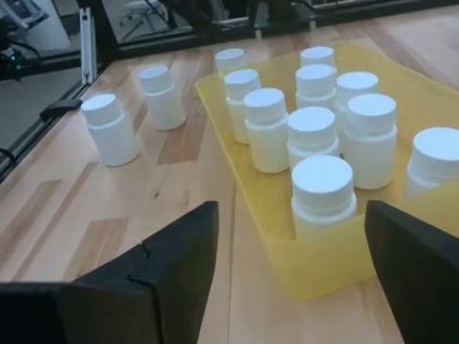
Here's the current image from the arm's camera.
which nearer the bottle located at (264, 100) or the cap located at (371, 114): the cap
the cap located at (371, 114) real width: 3.4 cm
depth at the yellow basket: 19.4 cm
